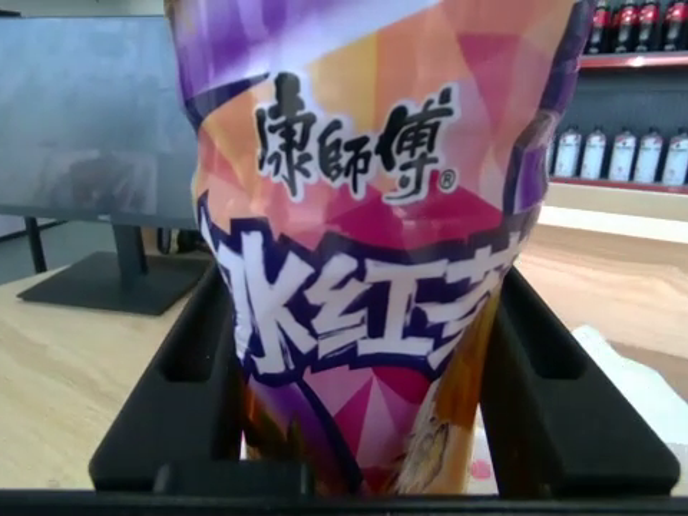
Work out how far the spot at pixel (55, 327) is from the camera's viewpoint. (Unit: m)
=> 0.577 m
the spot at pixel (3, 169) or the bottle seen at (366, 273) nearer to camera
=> the bottle seen at (366, 273)
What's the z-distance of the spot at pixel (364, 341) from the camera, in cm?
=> 7.2 cm
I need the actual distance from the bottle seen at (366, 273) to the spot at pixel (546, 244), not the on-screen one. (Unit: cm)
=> 56.4 cm
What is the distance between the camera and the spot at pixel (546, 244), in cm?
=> 57.5 cm
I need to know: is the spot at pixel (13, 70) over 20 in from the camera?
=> yes
